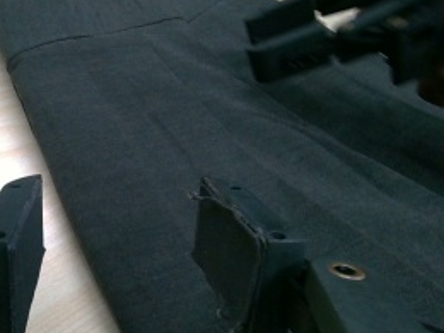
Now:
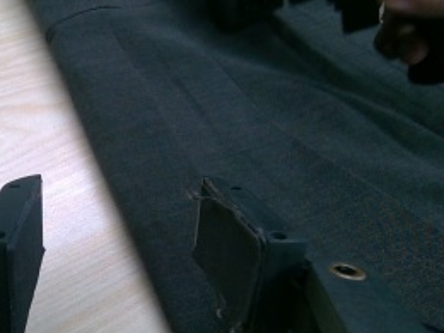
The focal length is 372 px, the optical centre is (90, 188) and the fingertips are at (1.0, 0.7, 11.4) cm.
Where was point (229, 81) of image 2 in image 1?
[209, 115]
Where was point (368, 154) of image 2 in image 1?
[347, 196]
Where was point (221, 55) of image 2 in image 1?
[199, 88]
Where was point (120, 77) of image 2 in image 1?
[94, 118]
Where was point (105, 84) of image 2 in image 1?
[78, 125]
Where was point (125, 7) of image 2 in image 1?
[97, 35]
